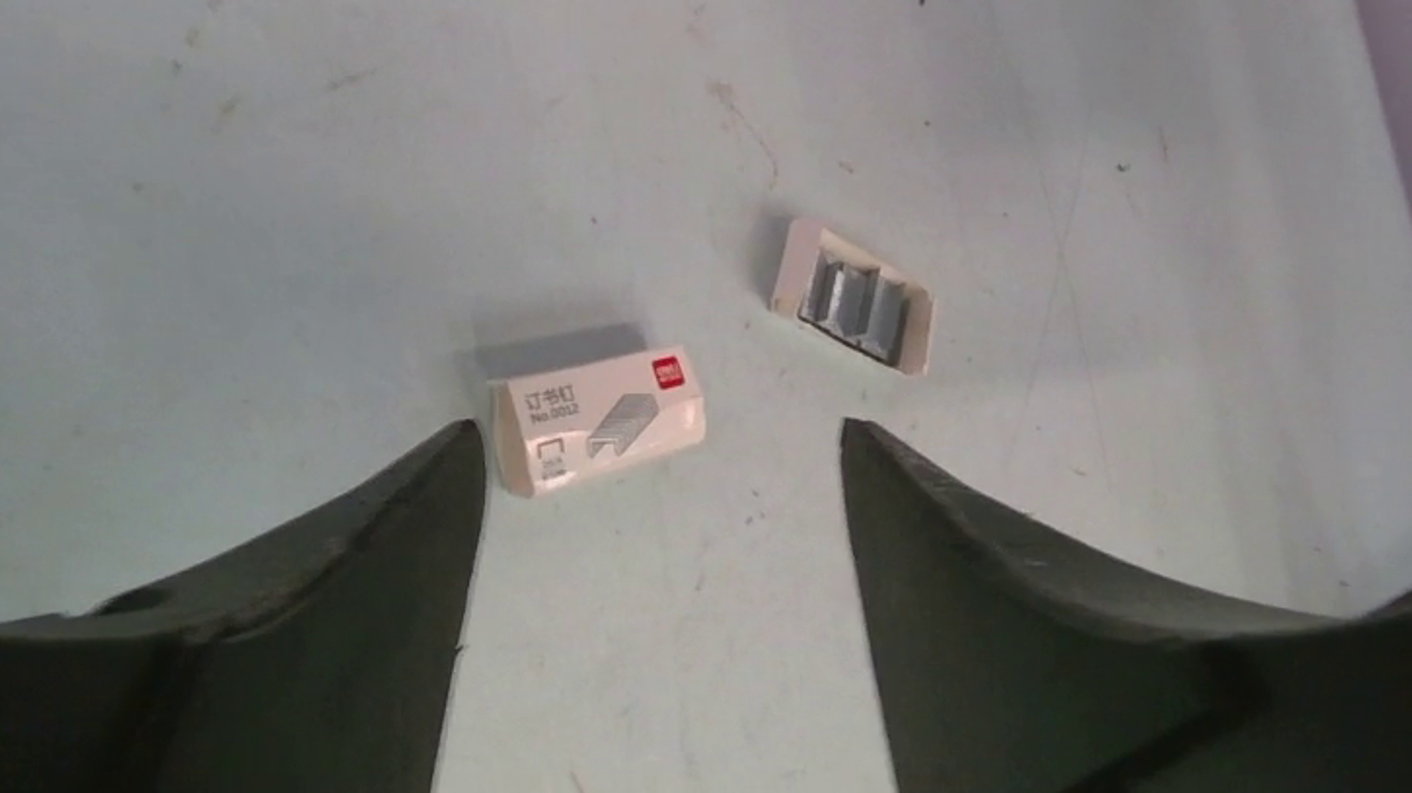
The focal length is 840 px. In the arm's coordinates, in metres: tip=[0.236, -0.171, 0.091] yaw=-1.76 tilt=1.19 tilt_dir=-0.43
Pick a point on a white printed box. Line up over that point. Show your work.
White printed box: at (600, 415)
Where the gripper would land: (524, 468)
Error right in the image ~ 0.021 m
Error up in the image ~ 0.014 m
Image right, in the arm's axes = (cos(yaw), sin(yaw)) = (cos(-1.76), sin(-1.76)) = (-0.188, -0.982)
Image up, in the arm's axes = (-sin(yaw), cos(yaw)) = (0.982, -0.188)
Move = error right * image right + error up * image up = 0.021 * (-0.188, -0.982) + 0.014 * (0.982, -0.188) = (0.010, -0.023) m
New position = tip + move = (0.236, -0.171) + (0.010, -0.023) = (0.246, -0.194) m
Distance to move = sqrt(0.010**2 + (-0.023)**2) = 0.025 m
Lined up before the move (within 0.02 m)? 0.025 >= 0.02, so no
